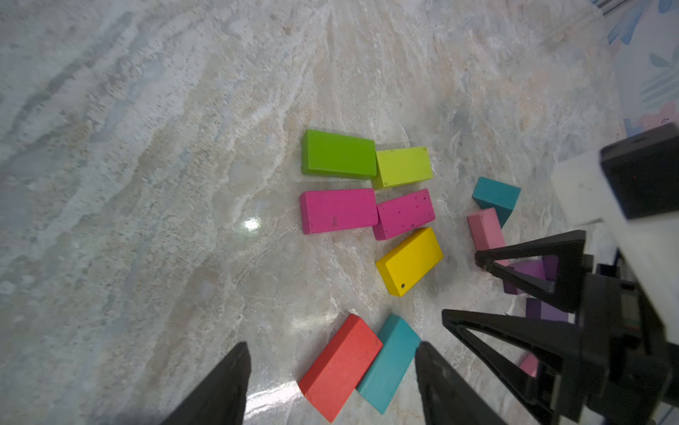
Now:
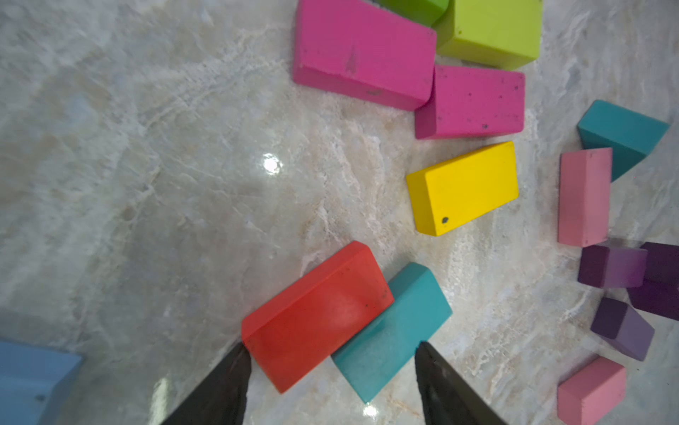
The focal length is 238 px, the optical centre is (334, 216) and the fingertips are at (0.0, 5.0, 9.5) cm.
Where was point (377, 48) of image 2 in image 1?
[345, 209]
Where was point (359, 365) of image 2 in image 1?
[373, 389]
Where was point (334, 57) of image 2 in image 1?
[326, 222]
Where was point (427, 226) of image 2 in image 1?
[394, 291]
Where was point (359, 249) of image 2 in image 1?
[356, 320]
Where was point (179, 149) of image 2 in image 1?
[253, 290]
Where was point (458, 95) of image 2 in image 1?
[393, 215]
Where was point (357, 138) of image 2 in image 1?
[343, 251]
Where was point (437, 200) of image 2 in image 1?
[395, 276]
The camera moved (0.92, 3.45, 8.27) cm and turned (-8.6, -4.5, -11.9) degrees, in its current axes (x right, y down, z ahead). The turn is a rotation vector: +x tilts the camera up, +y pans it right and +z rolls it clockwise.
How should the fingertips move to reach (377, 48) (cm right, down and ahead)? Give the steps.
In image 1: (345, 209)
Lens distortion: small
With the camera's turn undone = (345, 209) rotated by (8.6, 4.5, 11.9) degrees = (369, 177)
Shift in y = 177 − 48 = 129 px
Pixels from centre = 177 − 216 = -39 px
Depth = (focal length × move down − pixels from centre × move ahead) / shift = (238 × 3.45 − (-39) × 8.27) / 129 = (821.1 − (-322.53)) / 129 = 1143.63 / 129 = 8.9 cm
Right of the camera ≈ 1.6 cm
Down from the camera ≈ -5.8 cm
From the fingertips = (right, down, depth) − fingertips = (1.6, -5.8, 8.9) − (0.0, 5.0, 9.5) = (1.6, -10.8, -0.6) cm
Would closing now pinch that exact spot? no
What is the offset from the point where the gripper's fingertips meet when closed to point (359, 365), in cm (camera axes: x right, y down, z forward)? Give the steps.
In image 1: (373, 389)
Lens distortion: small, but non-square pixels can throw off triangulation
Estimated depth ≈ 10.8 cm
Right of the camera ≈ 1.1 cm
Down from the camera ≈ 6.3 cm
From the fingertips = (right, down, depth) − fingertips = (1.1, 6.3, 10.8) − (0.0, 5.0, 9.5) = (1.1, 1.3, 1.3) cm
Would closing now pinch that exact spot? maybe
